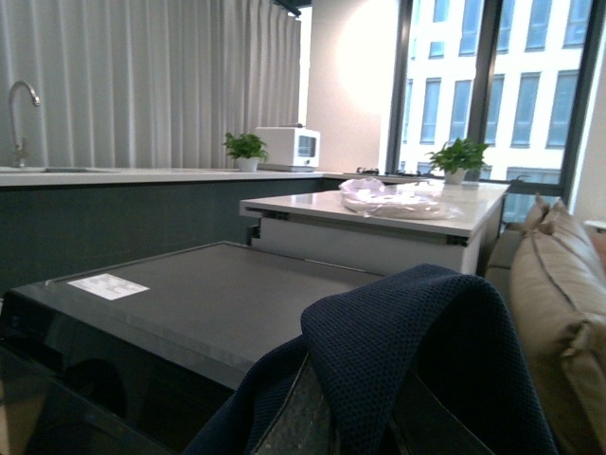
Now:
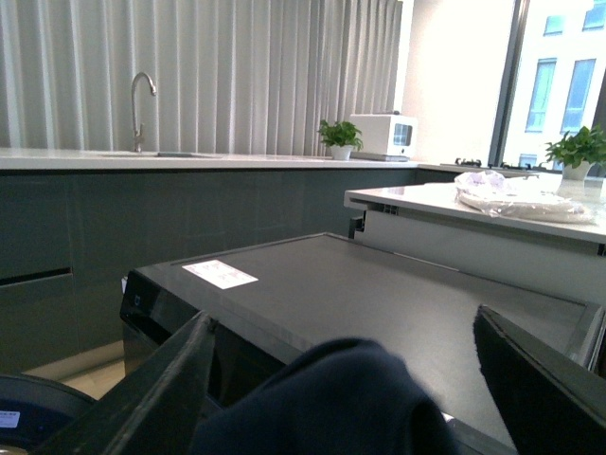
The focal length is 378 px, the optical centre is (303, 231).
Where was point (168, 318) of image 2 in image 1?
[49, 334]
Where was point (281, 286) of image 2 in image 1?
[172, 293]
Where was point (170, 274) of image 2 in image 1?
[54, 291]
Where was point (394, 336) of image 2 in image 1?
[272, 327]
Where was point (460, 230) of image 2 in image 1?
[343, 231]
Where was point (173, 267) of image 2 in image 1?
[58, 284]
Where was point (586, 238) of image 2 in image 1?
[437, 231]
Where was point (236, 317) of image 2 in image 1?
[121, 324]
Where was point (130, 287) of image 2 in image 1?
[6, 309]
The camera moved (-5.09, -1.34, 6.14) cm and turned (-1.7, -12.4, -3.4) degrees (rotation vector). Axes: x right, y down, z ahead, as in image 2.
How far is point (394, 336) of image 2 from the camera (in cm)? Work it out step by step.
Same point in image 1: (272, 327)
Lens distortion: small
With the camera's turn undone = (272, 327) rotated by (1.7, 12.4, 3.4) degrees = (349, 316)
Shift in x = 349 − 394 = -45 px
Pixels from centre = 349 − 303 = 46 px
Depth = (focal length × move right − pixels from centre × move ahead) / shift = (378 × (-5.09) − 46 × 6.14) / (-45) = (-1924.02 − 282.44) / (-45) = -2206.46 / (-45) = 49.0 cm
